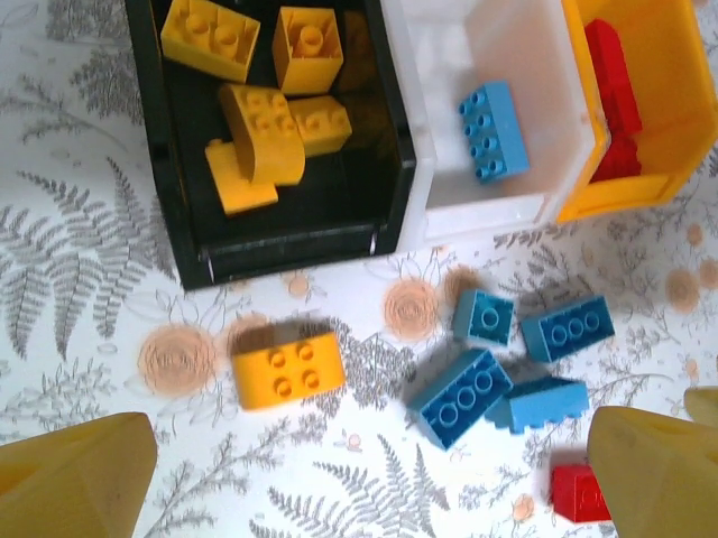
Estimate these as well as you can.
After a 9 cm push forward along its pointing axis, is the end effector still shy of the black container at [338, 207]?
yes

After a 6.3 cm push forward along its pointing axis, is the end effector still shy of the orange-yellow lego at [303, 369]?
yes

After a 40 cm push forward along its pointing axis, is the end effector still shy of the yellow brick at [320, 117]?
no

right of the claw: the orange-yellow lego at [303, 369]?
no

how do i move the hand so it points straight at the yellow brick at [320, 117], left/right and up/down
A rough figure will do. Reply in plain English.
Go 3 cm to the left and 4 cm up.

State the lateral offset of the black container with respect to the gripper tips. A rough figure will do. Reply in plain English.
I'd say 2 cm to the left.

